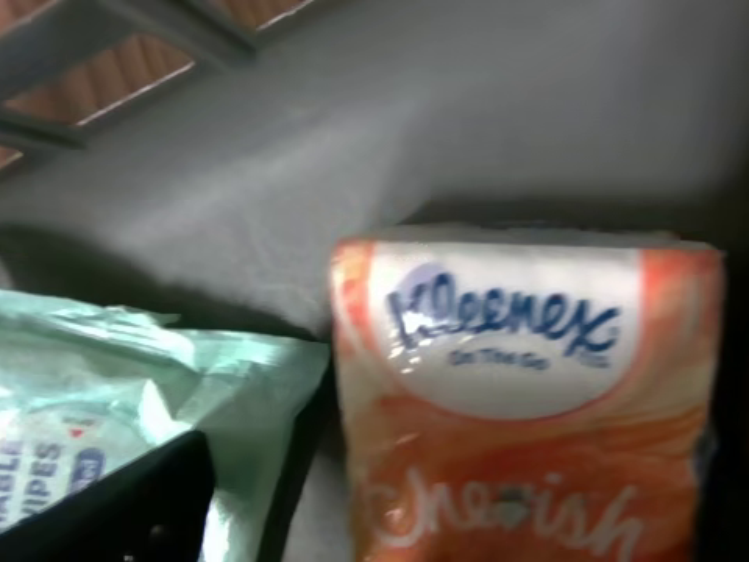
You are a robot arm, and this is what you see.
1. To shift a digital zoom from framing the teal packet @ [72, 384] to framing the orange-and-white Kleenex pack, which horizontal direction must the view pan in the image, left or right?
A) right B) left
A
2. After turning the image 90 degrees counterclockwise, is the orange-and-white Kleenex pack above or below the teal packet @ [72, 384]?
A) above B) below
A
